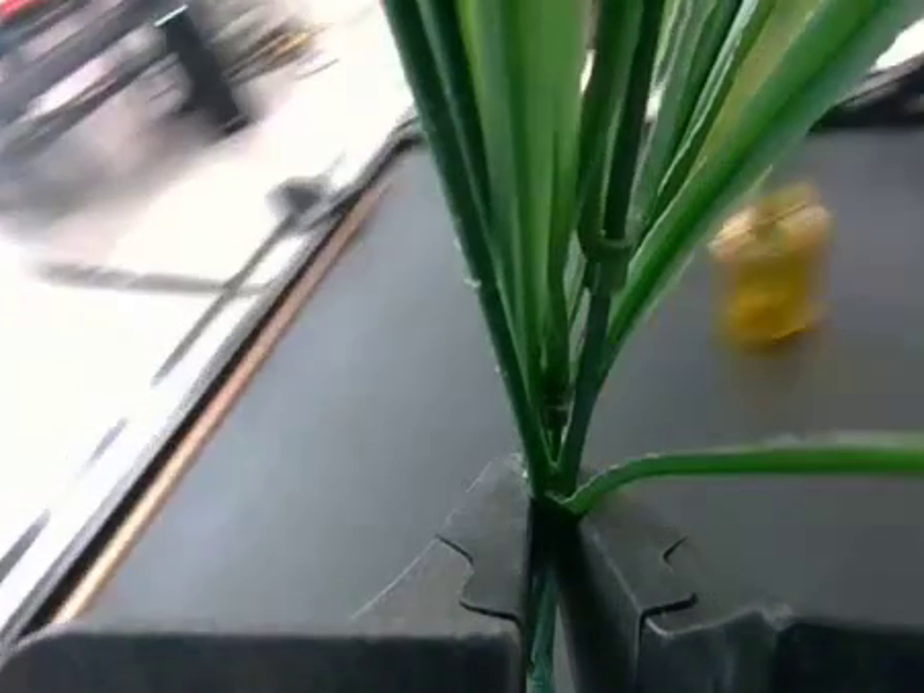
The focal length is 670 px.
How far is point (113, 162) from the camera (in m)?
3.548
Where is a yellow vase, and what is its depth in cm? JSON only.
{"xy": [771, 242], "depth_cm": 40.8}
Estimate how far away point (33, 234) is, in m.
3.199
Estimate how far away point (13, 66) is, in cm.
317.2
